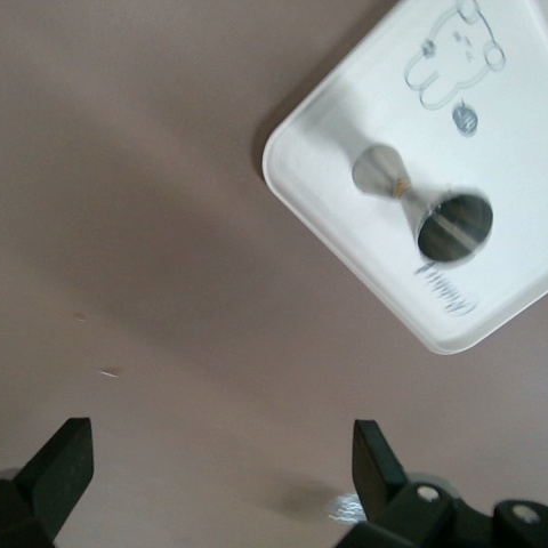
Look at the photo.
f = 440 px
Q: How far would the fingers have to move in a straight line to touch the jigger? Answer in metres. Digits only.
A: 0.180
